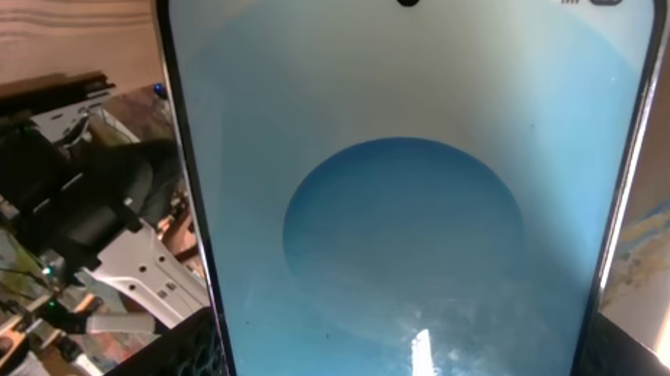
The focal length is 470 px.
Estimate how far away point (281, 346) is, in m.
0.090
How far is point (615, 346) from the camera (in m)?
0.077
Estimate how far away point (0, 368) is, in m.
1.423
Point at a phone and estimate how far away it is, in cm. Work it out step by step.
Position in the image: (411, 87)
Edges: (188, 186), (628, 186)
Apparent size = 628 - 188 = 440 px
True size ≈ 7.2 cm
Distance from the camera = focal length × true size / apparent size = 470 × 7.2 / 440 = 7.7 cm
